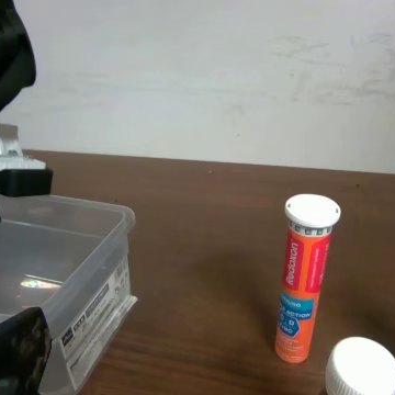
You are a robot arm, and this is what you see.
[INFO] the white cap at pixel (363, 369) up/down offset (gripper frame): 5.8 cm down
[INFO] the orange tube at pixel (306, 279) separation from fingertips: 15.5 cm
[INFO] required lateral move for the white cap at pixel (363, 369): right
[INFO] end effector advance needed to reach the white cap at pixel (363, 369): 3.5 cm
